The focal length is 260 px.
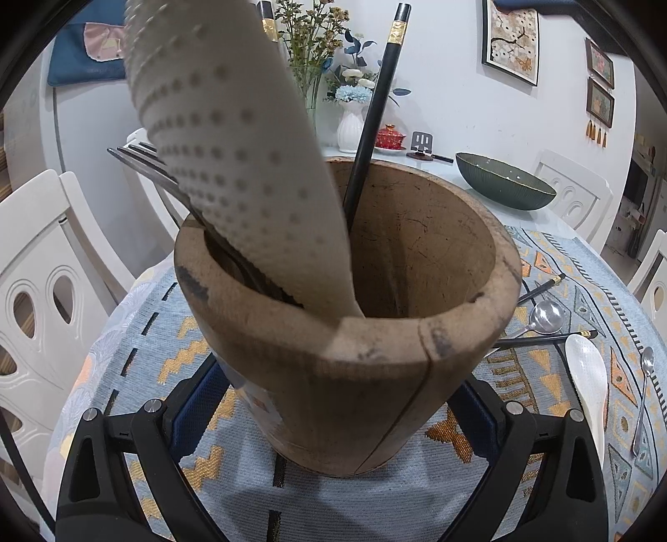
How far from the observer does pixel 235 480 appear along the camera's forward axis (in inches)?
3.94

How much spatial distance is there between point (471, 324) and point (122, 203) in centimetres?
101.9

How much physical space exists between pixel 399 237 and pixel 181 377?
6.49 inches

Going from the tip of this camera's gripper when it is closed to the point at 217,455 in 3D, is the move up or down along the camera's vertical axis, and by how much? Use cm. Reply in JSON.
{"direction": "down", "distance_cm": 6.6}

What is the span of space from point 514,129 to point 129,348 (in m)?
1.23

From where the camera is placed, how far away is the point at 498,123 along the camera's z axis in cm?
69.6

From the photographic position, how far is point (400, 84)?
672mm

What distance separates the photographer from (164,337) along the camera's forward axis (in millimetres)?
171

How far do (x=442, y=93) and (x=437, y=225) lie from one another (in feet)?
3.07

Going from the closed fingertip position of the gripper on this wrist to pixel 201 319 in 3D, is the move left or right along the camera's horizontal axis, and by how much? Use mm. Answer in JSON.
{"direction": "left", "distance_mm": 24}

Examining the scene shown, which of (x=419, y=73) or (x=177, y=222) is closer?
(x=177, y=222)

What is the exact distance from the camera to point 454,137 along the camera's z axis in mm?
775

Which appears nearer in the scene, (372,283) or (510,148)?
(372,283)

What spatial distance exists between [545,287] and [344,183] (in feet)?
0.90

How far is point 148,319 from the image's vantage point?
0.593ft

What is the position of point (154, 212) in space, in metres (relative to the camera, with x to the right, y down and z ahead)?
(-0.269, -0.102, 0.312)

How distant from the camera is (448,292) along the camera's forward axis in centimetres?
8.9

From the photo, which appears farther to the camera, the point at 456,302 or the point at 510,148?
the point at 510,148

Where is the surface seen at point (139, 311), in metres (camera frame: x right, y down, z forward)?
(-0.176, 0.029, 0.186)

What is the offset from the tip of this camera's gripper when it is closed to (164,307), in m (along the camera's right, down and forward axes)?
(-0.148, -0.009, 0.061)

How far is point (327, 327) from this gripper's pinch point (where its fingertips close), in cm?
9.7

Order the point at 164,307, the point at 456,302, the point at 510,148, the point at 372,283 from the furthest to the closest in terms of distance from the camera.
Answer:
the point at 510,148 > the point at 164,307 > the point at 372,283 > the point at 456,302

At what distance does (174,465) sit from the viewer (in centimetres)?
4.1

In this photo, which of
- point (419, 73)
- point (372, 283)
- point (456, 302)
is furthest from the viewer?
point (419, 73)

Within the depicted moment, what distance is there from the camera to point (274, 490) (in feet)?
0.32

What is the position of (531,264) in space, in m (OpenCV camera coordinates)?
(0.281, -0.020, 0.278)

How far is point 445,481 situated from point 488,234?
0.433 feet
